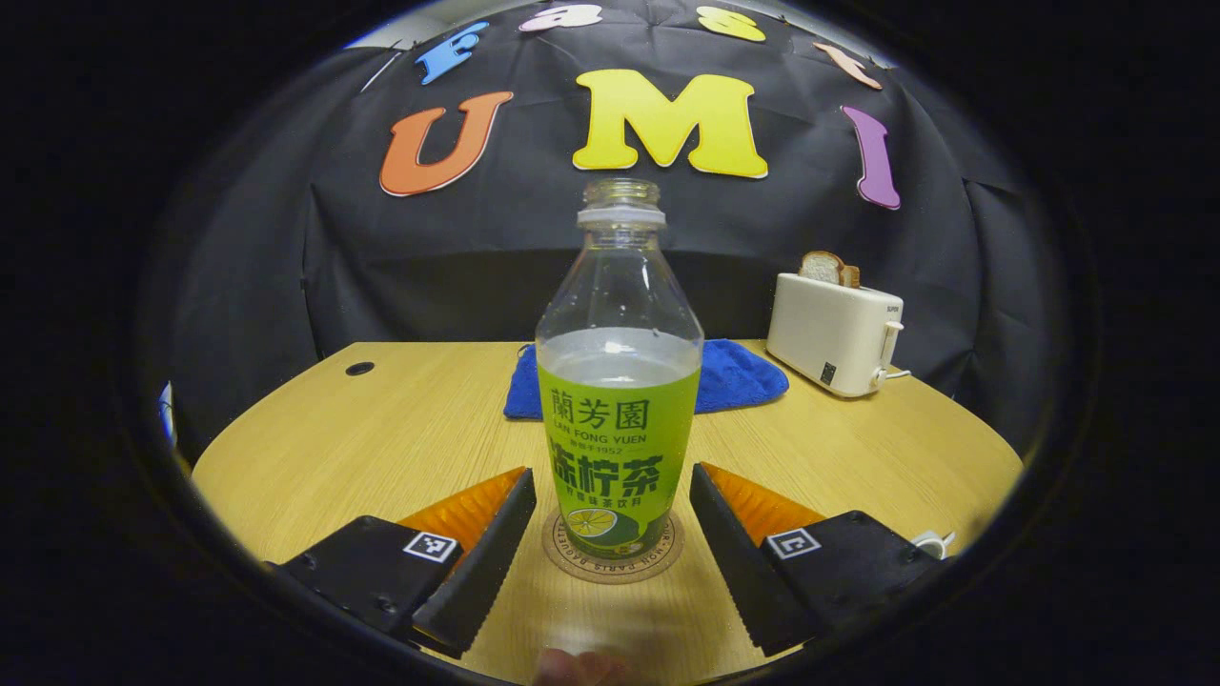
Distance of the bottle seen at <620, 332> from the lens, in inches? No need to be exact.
3 in
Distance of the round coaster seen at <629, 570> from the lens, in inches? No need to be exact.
5 in
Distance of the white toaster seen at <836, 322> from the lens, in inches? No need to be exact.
11 in
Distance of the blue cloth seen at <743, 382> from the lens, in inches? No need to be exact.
13 in
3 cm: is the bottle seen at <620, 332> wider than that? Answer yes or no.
yes
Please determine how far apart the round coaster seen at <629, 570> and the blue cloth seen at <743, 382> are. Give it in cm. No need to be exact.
26 cm
